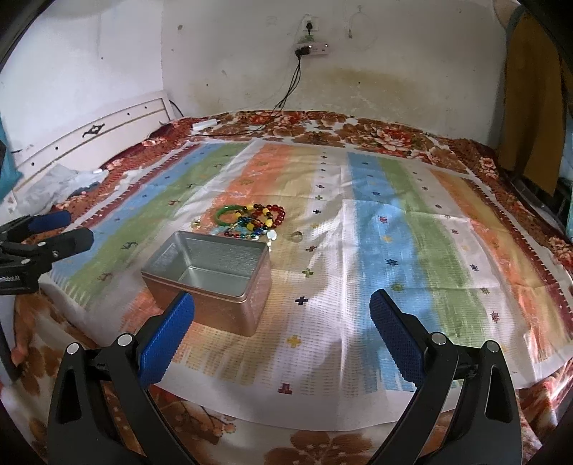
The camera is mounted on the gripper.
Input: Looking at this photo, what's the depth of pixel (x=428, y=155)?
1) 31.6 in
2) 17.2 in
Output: 1
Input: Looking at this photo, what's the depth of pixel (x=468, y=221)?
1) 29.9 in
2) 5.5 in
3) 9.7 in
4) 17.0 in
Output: 4
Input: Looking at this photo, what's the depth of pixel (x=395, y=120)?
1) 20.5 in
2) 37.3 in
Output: 2
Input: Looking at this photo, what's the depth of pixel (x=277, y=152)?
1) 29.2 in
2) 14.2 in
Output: 1
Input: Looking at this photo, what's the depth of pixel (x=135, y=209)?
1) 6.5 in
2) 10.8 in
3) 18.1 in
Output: 3
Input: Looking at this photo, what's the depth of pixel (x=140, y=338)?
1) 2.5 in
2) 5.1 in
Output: 1
